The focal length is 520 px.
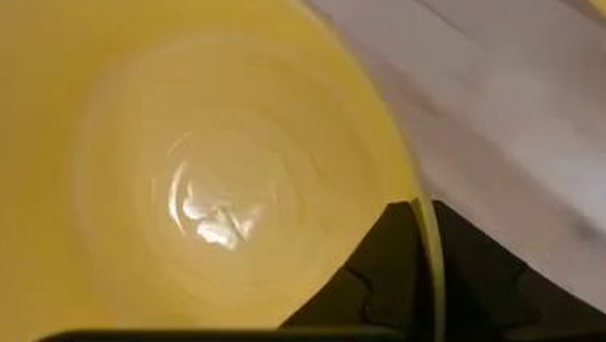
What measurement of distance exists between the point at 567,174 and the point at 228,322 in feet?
0.676

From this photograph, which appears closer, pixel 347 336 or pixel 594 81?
pixel 347 336

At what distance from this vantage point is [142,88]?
0.143 meters

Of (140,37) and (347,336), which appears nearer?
(347,336)

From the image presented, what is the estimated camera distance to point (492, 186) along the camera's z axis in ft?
0.985

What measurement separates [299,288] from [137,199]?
2.07 inches

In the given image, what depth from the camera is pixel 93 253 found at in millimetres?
156

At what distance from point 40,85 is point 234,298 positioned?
75 mm

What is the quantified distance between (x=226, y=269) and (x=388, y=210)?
6.4 cm

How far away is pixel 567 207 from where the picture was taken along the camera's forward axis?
27.0 cm

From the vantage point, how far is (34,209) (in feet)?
0.495

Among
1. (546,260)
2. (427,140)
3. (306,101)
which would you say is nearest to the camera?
(306,101)

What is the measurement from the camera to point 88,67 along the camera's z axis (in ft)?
0.457

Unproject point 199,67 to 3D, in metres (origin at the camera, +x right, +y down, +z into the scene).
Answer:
(-0.026, -0.027, 0.136)

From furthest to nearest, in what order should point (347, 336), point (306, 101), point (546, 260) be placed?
point (546, 260)
point (306, 101)
point (347, 336)

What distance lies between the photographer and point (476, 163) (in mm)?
305

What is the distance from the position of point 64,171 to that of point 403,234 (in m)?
0.106

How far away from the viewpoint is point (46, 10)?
123 millimetres

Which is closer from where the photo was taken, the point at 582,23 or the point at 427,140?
the point at 582,23

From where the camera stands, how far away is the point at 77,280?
0.154 metres

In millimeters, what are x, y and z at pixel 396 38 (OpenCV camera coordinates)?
(62, -87, 332)

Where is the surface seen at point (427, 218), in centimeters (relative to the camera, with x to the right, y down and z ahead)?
(2.1, 0.8, 8.6)
